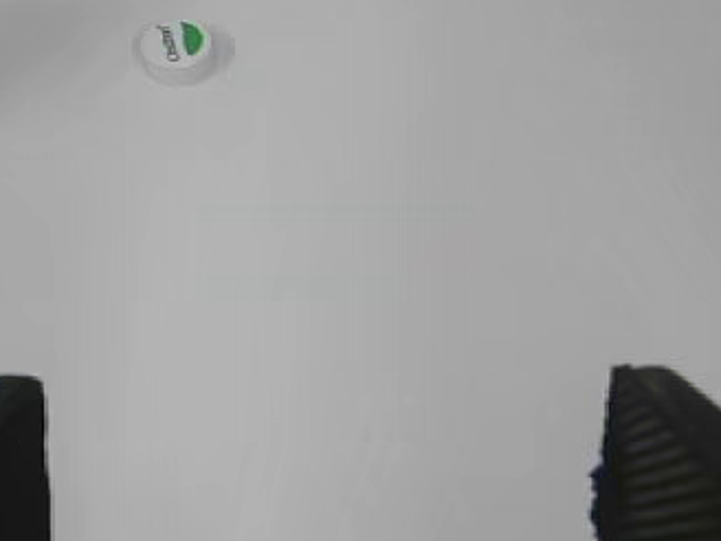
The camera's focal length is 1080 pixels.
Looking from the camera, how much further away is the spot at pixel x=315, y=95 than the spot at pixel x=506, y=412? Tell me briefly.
I'd say 7.6 cm.

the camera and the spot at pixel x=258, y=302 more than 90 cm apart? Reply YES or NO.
NO

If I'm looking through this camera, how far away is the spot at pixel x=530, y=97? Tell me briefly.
The spot at pixel x=530, y=97 sits about 46.6 cm away.

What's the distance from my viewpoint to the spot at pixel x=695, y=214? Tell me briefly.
43.6 cm, roughly.

